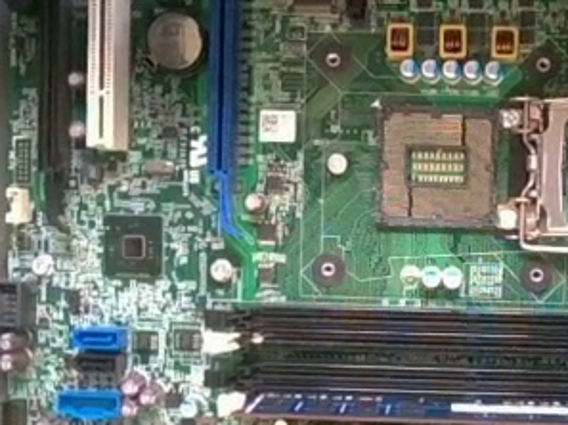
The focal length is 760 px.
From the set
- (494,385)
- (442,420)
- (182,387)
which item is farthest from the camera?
(182,387)

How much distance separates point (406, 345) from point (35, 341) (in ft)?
0.453

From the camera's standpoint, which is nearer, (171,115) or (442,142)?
(442,142)

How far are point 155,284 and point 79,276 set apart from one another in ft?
0.095

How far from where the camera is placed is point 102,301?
29.1cm

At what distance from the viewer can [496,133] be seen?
264 millimetres

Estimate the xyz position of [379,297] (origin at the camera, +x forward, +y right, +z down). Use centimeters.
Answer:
(27.2, 3.5, 3.1)

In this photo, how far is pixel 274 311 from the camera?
0.895 feet

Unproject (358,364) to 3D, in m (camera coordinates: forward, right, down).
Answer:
(0.267, 0.027, 0.054)

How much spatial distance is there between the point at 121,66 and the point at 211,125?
0.128 ft

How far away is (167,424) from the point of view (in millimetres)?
285

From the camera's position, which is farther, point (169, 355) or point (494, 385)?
point (169, 355)

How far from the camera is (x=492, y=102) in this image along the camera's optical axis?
265mm

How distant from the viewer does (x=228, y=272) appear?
28.0 cm

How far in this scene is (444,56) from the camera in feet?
0.867

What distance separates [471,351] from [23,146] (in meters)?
0.180

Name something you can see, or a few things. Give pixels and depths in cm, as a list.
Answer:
- ram [444, 404]: 24.9 cm

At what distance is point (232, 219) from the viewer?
28.3 centimetres
